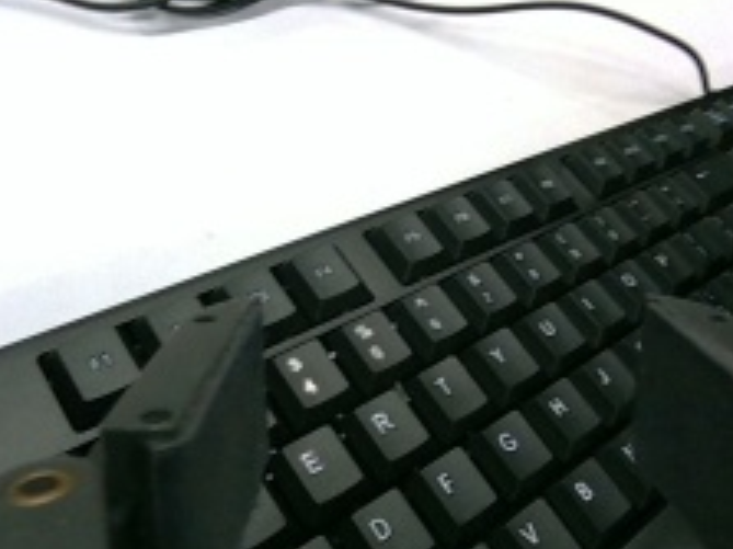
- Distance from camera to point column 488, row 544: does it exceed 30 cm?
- no
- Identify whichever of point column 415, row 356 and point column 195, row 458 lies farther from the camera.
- point column 415, row 356
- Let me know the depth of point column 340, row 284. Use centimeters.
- 17.5 cm
